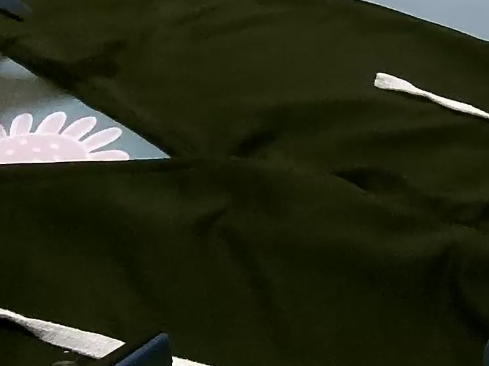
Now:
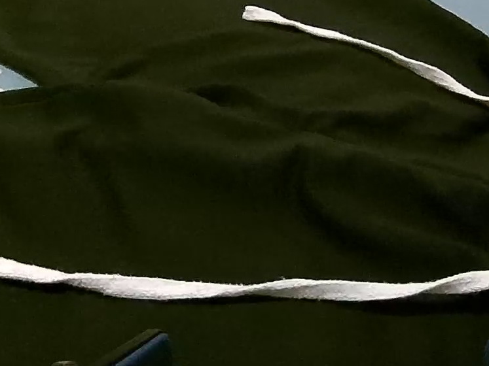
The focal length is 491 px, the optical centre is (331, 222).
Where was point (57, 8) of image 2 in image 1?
[172, 62]
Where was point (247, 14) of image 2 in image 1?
[379, 82]
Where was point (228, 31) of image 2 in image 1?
[352, 97]
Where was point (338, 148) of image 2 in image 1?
[487, 243]
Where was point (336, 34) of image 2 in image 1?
[470, 107]
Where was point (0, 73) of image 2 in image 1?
[120, 133]
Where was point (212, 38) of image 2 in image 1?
[344, 108]
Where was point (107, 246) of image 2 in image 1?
[261, 342]
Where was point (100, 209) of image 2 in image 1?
[250, 301]
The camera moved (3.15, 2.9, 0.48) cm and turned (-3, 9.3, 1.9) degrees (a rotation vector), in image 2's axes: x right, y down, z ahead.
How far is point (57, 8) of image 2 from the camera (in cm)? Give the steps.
In image 1: (172, 62)
Lens distortion: too large to triangulate
Depth ~ 29.4 cm
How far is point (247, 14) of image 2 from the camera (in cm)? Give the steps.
In image 1: (379, 82)
Lens distortion: too large to triangulate
Depth ~ 30.3 cm
